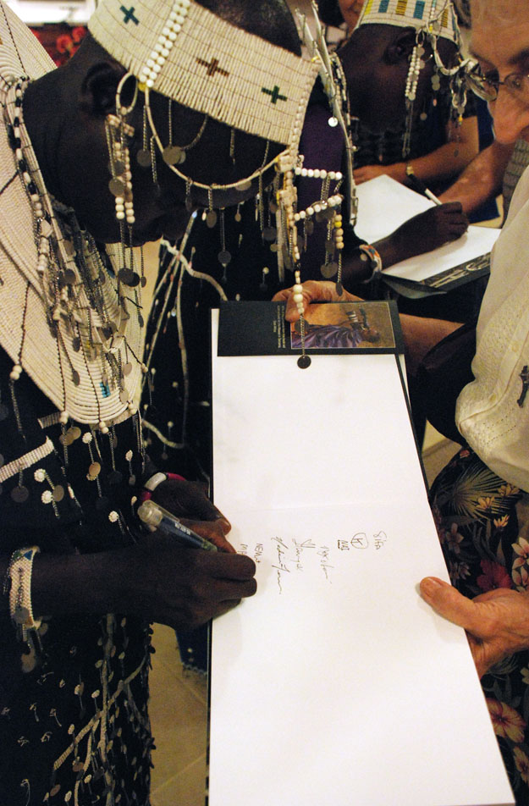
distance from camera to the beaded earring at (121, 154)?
0.583 meters.
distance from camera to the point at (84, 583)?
0.638 meters.
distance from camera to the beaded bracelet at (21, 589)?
0.618 meters.
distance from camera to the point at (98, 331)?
0.682 meters.
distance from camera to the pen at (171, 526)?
0.651 meters.
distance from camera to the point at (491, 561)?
0.744 meters.
